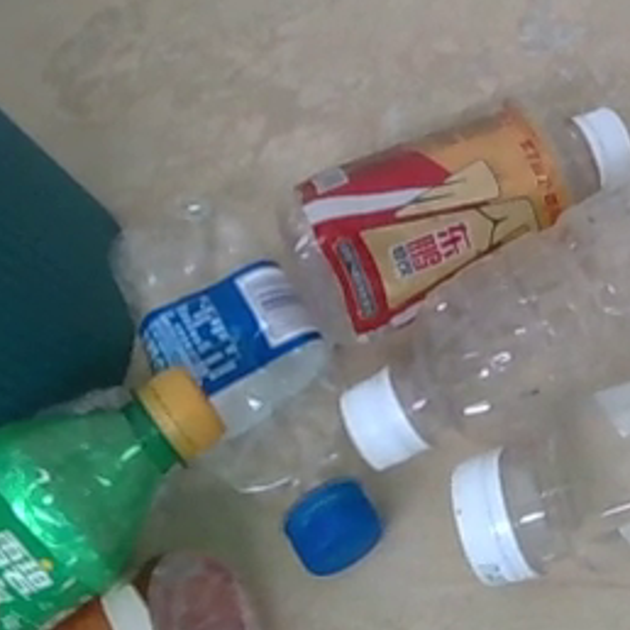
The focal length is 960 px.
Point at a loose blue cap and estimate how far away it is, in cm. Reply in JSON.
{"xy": [330, 526], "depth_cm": 32.5}
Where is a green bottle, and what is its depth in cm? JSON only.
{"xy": [50, 506], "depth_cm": 28.9}
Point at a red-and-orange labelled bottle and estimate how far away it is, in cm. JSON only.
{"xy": [445, 206], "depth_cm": 33.7}
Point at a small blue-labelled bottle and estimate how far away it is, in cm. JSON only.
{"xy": [235, 323], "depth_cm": 35.9}
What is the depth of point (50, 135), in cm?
51.0
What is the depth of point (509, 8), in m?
0.447
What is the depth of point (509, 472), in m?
0.291
